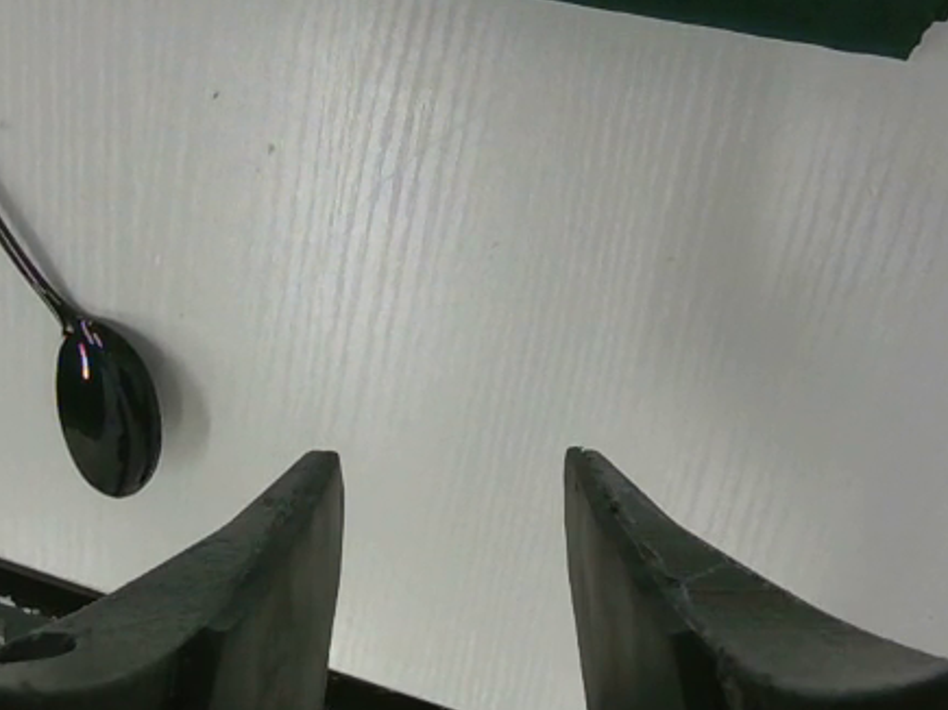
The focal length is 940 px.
How far left or right of the fingertips is the spoon at pixel (101,373)?

For the spoon at pixel (101,373): 10.4 cm left.

how far do the fingers have to go forward to get to the spoon at pixel (101,373)

That'd be 9.1 cm.

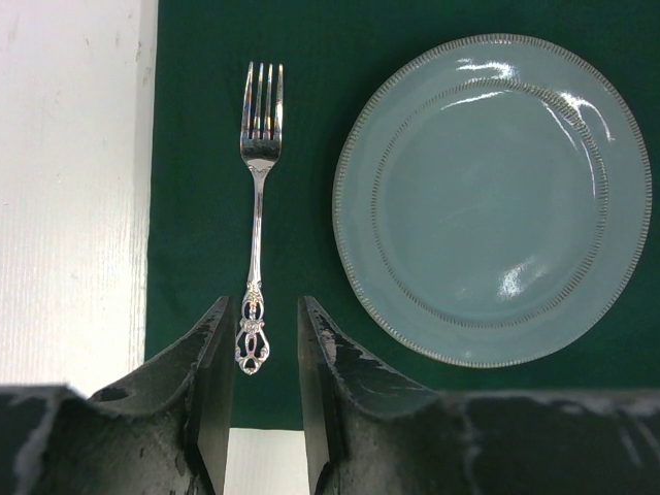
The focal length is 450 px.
How far left or right of the fingertips is the silver fork at pixel (260,139)?

For the silver fork at pixel (260,139): 0.5 cm left.

how far do the fingers have to go forward to get to the silver fork at pixel (260,139)

That'd be 16.2 cm.

